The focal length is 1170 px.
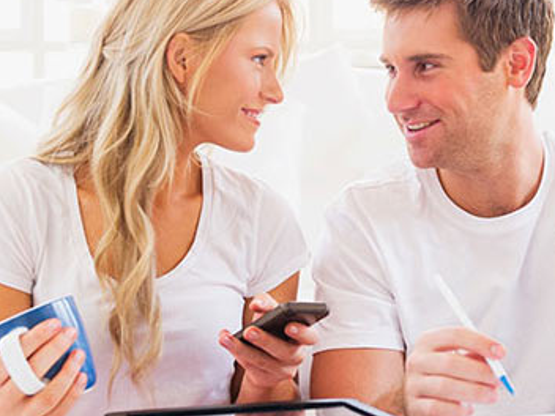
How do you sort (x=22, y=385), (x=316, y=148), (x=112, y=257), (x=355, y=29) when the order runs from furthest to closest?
(x=355, y=29) > (x=316, y=148) > (x=112, y=257) > (x=22, y=385)

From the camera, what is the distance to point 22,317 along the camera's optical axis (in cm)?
99

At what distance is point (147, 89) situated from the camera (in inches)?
56.5

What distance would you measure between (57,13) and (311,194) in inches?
62.2

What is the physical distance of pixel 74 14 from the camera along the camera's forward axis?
10.7ft

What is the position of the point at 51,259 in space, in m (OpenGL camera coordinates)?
(-0.26, -0.06, -1.38)

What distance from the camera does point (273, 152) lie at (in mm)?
2206

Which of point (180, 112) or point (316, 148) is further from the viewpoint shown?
point (316, 148)

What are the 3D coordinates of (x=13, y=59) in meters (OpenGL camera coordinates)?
(-0.81, 0.46, -3.62)

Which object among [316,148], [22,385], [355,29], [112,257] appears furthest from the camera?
[355,29]

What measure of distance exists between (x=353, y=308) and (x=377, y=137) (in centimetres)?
95

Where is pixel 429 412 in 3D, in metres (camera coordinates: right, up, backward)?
(0.14, -0.18, -1.04)

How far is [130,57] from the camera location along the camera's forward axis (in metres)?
1.46

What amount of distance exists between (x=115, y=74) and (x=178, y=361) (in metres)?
0.37

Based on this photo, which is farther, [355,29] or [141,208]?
[355,29]

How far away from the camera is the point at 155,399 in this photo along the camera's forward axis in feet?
4.60

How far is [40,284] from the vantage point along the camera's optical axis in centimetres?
137

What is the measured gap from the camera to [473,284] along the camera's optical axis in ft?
4.73

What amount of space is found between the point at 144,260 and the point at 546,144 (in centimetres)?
56

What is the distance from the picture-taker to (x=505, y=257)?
57.0 inches

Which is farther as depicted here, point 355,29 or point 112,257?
point 355,29

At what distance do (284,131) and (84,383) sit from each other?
4.13 feet

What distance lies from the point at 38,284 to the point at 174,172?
0.23 m
